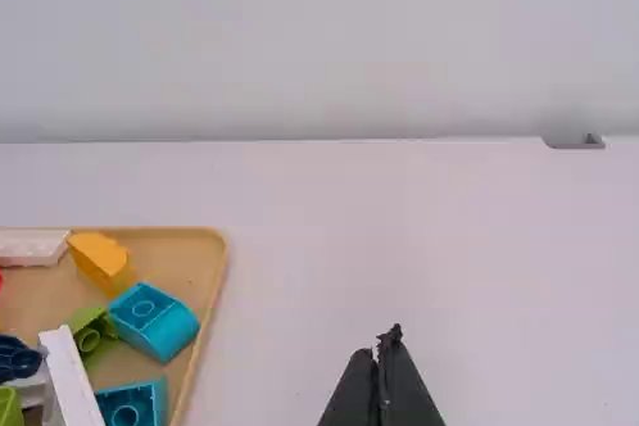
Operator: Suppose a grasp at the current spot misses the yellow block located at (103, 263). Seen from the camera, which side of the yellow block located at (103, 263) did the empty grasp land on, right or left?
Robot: right
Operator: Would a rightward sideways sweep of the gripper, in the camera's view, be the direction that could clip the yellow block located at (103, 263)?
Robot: no
